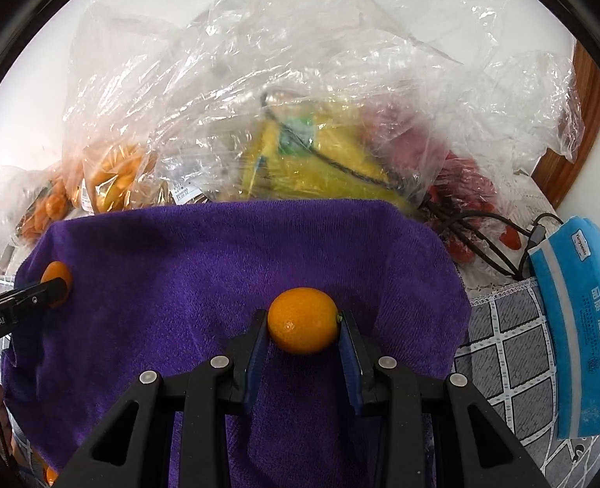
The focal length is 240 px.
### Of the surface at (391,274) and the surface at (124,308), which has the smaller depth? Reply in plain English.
Of the surface at (391,274) and the surface at (124,308), the lower depth value goes to the surface at (391,274).

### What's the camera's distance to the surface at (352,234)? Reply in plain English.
The depth of the surface at (352,234) is 0.125 m.

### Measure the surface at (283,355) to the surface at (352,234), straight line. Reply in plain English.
The surface at (352,234) lies at a distance from the surface at (283,355) of about 0.073 m.

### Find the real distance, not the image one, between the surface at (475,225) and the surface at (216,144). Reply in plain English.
The distance separating the surface at (475,225) and the surface at (216,144) is roughly 0.195 m.

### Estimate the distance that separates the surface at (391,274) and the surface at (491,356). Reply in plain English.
Going straight from the surface at (391,274) to the surface at (491,356) covers 0.088 m.

